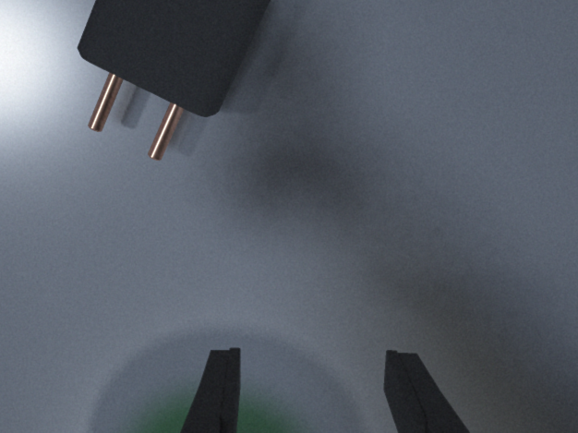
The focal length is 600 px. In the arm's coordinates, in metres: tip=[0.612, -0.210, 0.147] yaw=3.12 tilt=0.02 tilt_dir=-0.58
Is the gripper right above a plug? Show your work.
Plug: pixel (171, 48)
Where the gripper would land: (302, 266)
Gap right in the image ≈ -0.036 m
Gap up in the image ≈ 0.068 m
Image right, in the arm's axes = (cos(yaw), sin(yaw)) = (cos(3.12), sin(3.12)) = (-1.000, 0.022)
Image up, in the arm's axes = (-sin(yaw), cos(yaw)) = (-0.022, -1.000)
Move = gap right · image right + gap up · image up = -0.036 · (-1.000, 0.022) + 0.068 · (-0.022, -1.000) = (0.035, -0.069) m
Target = tip + move = (0.612, -0.210) + (0.035, -0.069) = (0.647, -0.279) m
Length of the move = √(0.035² + (-0.069)²) = 0.077 m
Lined up (within 0.02 m)? 0.077 ≥ 0.02, so no
